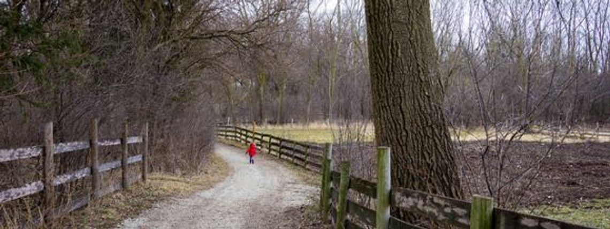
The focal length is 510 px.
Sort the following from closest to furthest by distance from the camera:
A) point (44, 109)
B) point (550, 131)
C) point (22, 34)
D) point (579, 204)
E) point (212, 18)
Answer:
1. point (550, 131)
2. point (22, 34)
3. point (44, 109)
4. point (579, 204)
5. point (212, 18)

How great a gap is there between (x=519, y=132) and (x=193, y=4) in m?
12.8

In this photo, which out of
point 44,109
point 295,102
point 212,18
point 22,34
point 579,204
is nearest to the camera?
point 22,34

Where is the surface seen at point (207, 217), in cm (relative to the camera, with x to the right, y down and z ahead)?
(-166, 176, 873)

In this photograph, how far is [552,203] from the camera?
9938mm

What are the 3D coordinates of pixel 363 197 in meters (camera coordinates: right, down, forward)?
(0.85, 1.20, 7.44)

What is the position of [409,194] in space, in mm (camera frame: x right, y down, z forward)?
(899, 685, 4387)

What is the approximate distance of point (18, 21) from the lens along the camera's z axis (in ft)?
22.2

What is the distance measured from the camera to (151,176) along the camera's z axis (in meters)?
13.2

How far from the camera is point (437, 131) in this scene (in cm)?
494

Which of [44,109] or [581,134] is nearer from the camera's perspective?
[581,134]

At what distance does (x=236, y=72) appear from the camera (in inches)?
707

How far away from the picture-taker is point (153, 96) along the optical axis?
14031 millimetres

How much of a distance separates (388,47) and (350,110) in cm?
473

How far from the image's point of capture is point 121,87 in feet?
35.1

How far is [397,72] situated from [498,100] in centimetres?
110

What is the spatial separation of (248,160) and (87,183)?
13359mm

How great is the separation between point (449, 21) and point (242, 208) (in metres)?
5.30

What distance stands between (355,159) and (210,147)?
11800 millimetres

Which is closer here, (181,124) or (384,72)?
(384,72)

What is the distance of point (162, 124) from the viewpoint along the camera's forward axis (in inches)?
607

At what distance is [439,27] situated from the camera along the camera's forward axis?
23.6ft

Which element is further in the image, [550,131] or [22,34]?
[22,34]
